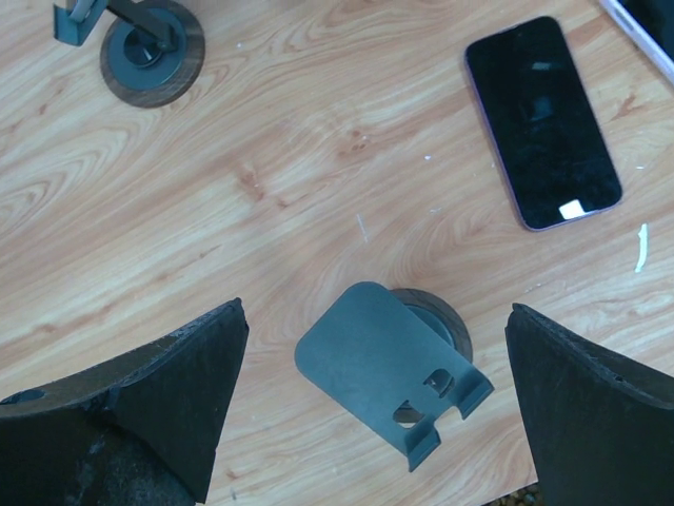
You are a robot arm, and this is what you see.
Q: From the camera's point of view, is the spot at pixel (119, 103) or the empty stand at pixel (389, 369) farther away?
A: spot at pixel (119, 103)
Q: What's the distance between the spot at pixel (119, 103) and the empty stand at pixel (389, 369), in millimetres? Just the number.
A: 323
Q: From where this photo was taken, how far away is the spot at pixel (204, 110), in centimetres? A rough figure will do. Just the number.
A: 38
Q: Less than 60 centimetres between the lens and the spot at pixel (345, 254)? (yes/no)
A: yes
